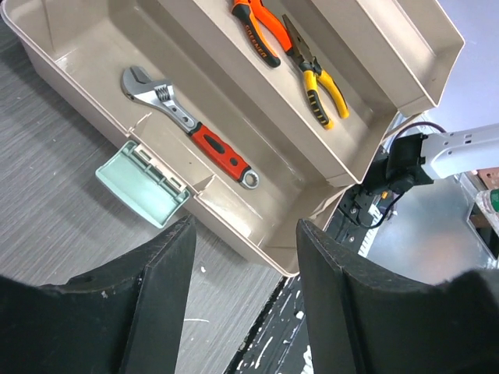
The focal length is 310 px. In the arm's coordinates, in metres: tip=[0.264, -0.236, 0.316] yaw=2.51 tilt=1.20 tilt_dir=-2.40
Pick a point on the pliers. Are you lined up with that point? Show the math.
Pliers: at (245, 15)
Where the gripper would land, going straight down: (143, 252)
Gap right in the image ≈ 0.069 m
Gap up in the image ≈ 0.286 m
Image right, in the arm's axes = (cos(yaw), sin(yaw)) = (cos(2.51), sin(2.51)) = (-0.807, 0.590)
Image up, in the arm's axes = (-sin(yaw), cos(yaw)) = (-0.590, -0.807)
Move = gap right × image right + gap up × image up = 0.069 × (-0.807, 0.590) + 0.286 × (-0.590, -0.807) = (-0.224, -0.190) m
Target = tip + move = (0.264, -0.236) + (-0.224, -0.190) = (0.040, -0.426) m
Distance to move = √((-0.224)² + (-0.190)²) = 0.294 m
Lined up (within 0.02 m)? 0.294 ≥ 0.02, so no
